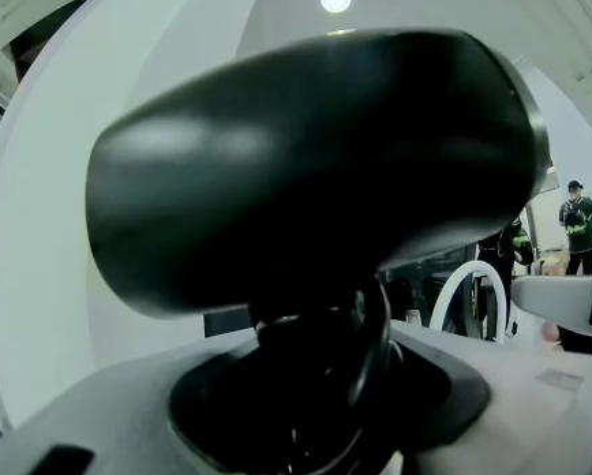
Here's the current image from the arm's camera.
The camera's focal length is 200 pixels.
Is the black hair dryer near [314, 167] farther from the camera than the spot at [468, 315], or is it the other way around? the spot at [468, 315]
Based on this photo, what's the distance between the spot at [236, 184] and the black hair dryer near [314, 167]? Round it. approx. 0.02 meters
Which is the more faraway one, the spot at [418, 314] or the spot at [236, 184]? the spot at [418, 314]
